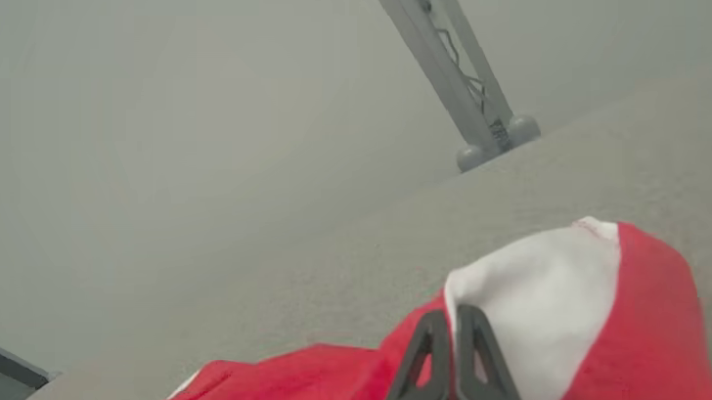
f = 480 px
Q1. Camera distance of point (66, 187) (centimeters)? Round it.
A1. That's 74 centimetres.

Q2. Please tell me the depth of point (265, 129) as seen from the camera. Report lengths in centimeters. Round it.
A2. The depth is 65 centimetres.

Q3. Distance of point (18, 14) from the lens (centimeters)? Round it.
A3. Estimated at 61 centimetres.

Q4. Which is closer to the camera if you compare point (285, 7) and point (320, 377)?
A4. Point (320, 377) is closer to the camera.

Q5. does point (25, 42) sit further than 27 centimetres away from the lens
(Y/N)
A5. Y.

